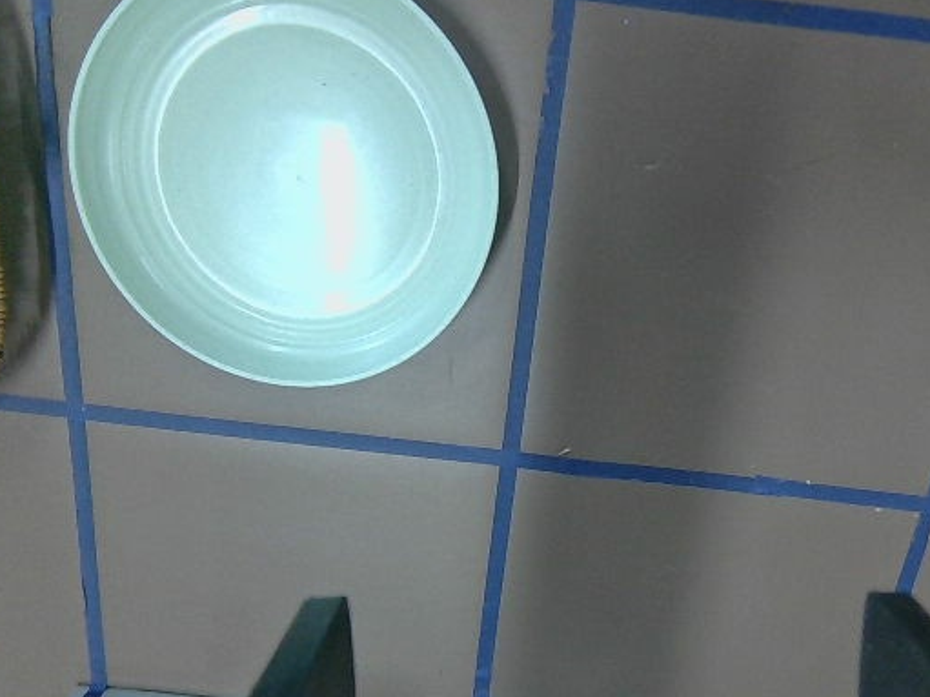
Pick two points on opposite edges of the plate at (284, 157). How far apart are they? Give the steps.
Real span ~ 19.5 cm
Edges: (71, 178), (495, 178)
Span in pixels = 495 - 71 = 424 px
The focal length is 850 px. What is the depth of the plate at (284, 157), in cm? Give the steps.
Distance = focal length * real span / span in pixels = 850 * 19.5 / 424 = 39.1 cm
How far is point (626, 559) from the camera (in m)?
0.490
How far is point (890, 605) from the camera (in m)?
0.135
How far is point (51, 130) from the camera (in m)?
0.406
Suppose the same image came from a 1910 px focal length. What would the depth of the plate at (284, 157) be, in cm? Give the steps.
Distance = focal length * real span / span in pixels = 1910 * 19.5 / 424 = 87.8 cm
